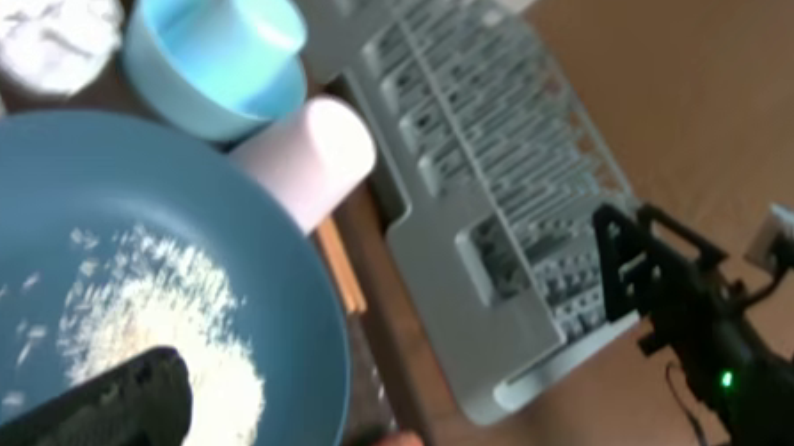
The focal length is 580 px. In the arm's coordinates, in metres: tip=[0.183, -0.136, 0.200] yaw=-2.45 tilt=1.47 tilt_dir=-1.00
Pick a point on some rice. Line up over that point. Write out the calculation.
Rice: at (166, 302)
Going straight down, the gripper lands: below the picture
Error right in the picture ≈ 0.004 m
Error up in the picture ≈ 0.140 m
Picture right, in the arm's axes = (cos(yaw), sin(yaw)) = (cos(-2.45), sin(-2.45)) = (-0.770, -0.638)
Picture up, in the arm's axes = (-sin(yaw), cos(yaw)) = (0.638, -0.770)
Move = error right * picture right + error up * picture up = 0.004 * (-0.770, -0.638) + 0.140 * (0.638, -0.770) = (0.086, -0.110) m
New position = tip + move = (0.183, -0.136) + (0.086, -0.110) = (0.269, -0.246) m
Length of the move = sqrt(0.086^2 + (-0.110)^2) = 0.140 m
Lined up already (within 0.02 m)? 0.140 >= 0.02, so no
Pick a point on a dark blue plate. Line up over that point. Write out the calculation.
Dark blue plate: at (55, 173)
Going straight down, the gripper lands: below the picture
Error right in the picture ≈ -0.072 m
Error up in the picture ≈ 0.152 m
Picture right, in the arm's axes = (cos(yaw), sin(yaw)) = (cos(-2.45), sin(-2.45)) = (-0.770, -0.638)
Picture up, in the arm's axes = (-sin(yaw), cos(yaw)) = (0.638, -0.770)
Move = error right * picture right + error up * picture up = -0.072 * (-0.770, -0.638) + 0.152 * (0.638, -0.770) = (0.152, -0.071) m
New position = tip + move = (0.183, -0.136) + (0.152, -0.071) = (0.335, -0.207) m
Length of the move = sqrt(0.152^2 + (-0.071)^2) = 0.168 m
Lined up already (within 0.02 m)? 0.168 >= 0.02, so no
